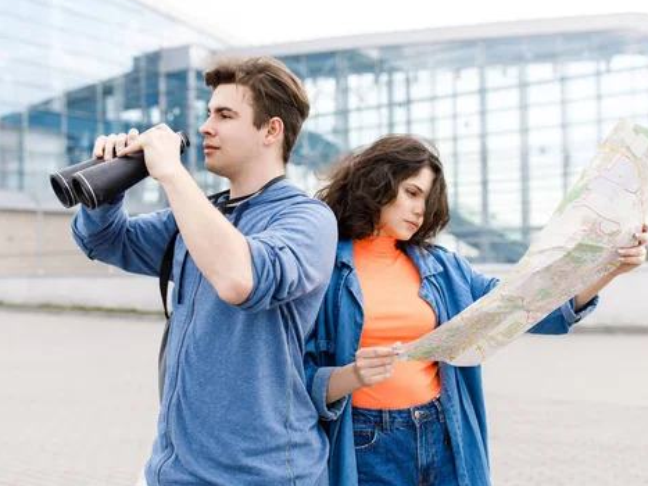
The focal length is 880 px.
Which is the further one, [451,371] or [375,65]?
[375,65]

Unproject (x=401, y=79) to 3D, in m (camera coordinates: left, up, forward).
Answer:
(-2.20, 4.62, 25.03)

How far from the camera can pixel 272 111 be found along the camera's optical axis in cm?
202

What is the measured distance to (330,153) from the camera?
26.2 meters

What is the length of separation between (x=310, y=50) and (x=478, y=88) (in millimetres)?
5388

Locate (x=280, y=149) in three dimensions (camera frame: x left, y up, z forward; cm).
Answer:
(10, 22, 209)

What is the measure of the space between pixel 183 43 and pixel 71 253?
1247cm

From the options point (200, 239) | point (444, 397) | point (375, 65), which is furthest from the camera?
point (375, 65)

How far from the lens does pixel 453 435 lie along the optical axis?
95.2 inches

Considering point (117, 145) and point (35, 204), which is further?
point (35, 204)

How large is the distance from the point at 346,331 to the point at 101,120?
32.3 meters

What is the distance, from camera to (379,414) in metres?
2.42

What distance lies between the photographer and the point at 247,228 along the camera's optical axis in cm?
197

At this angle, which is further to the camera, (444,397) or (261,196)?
(444,397)

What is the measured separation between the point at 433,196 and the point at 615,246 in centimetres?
75

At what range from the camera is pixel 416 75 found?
974 inches

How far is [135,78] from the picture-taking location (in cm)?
3328

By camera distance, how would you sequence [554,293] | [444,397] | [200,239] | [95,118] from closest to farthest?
[200,239]
[554,293]
[444,397]
[95,118]

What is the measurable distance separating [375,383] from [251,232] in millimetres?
542

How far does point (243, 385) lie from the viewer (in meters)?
1.85

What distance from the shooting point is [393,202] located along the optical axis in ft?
8.28

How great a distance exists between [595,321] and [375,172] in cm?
1333

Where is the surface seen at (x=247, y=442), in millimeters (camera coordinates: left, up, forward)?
(159, -415, 1848)
